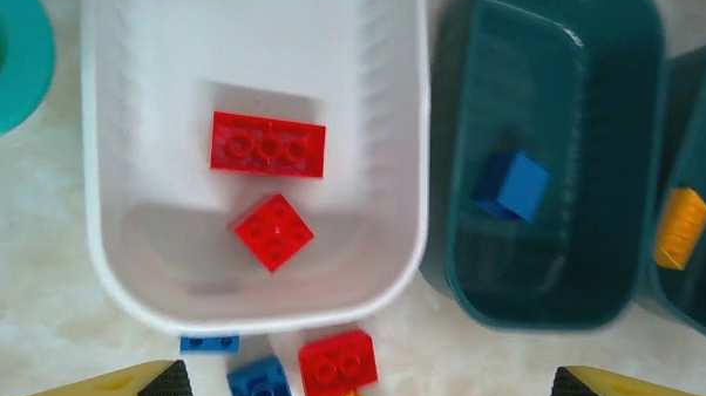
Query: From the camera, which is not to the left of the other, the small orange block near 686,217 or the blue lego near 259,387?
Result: the small orange block
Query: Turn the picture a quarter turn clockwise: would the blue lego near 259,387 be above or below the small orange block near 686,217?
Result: above
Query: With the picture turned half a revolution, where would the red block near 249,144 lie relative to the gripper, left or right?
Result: right
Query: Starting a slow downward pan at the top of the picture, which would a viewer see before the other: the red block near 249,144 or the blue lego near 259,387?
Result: the red block
